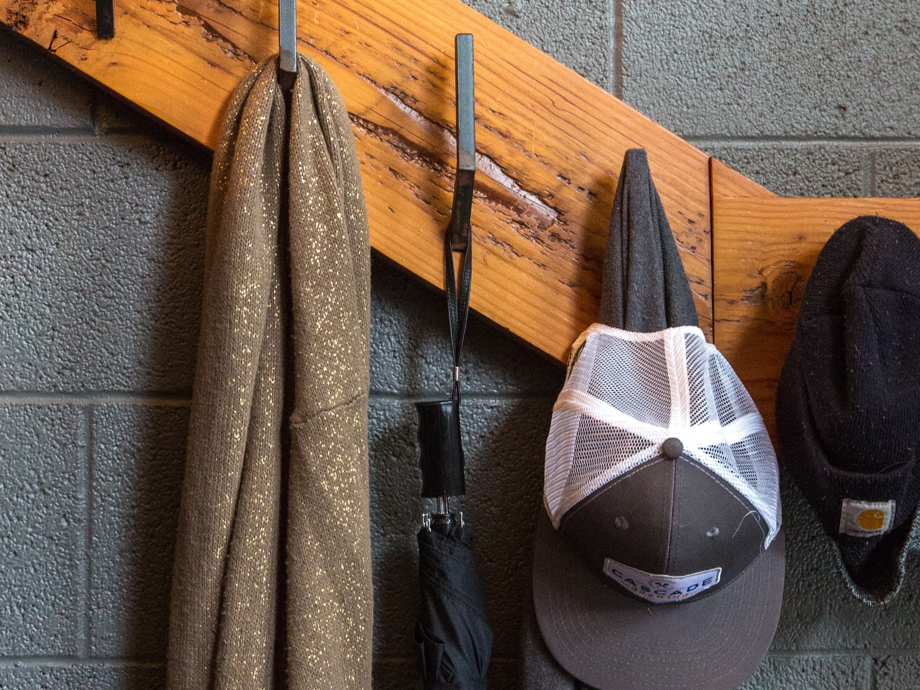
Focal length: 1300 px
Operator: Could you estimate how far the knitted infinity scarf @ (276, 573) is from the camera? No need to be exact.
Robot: Estimated at 97 cm.
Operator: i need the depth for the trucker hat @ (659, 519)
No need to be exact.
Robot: That's 92 cm.
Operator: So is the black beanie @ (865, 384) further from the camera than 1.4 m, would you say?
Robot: nope
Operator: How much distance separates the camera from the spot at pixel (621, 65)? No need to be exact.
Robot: About 109 cm.
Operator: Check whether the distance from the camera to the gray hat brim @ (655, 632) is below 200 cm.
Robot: yep
